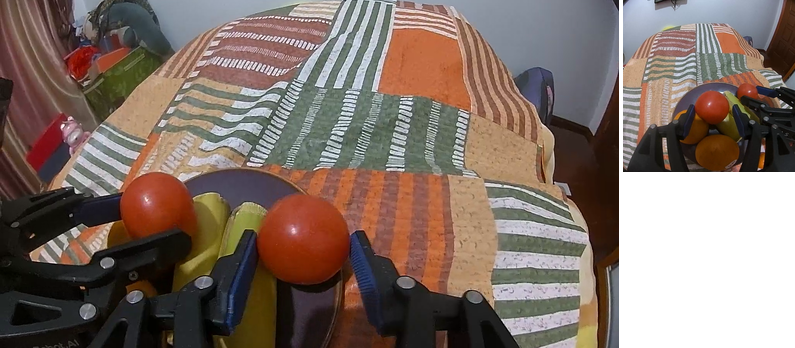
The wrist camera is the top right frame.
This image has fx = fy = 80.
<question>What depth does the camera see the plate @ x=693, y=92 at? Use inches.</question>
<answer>7.2</answer>
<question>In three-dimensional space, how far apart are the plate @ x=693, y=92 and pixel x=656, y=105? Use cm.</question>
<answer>9.8</answer>
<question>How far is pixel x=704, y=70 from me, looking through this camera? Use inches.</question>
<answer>10.2</answer>
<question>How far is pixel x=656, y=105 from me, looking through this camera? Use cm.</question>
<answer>16.2</answer>
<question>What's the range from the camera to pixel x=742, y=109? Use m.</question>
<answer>0.136</answer>
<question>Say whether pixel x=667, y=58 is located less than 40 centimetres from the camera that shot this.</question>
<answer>yes</answer>
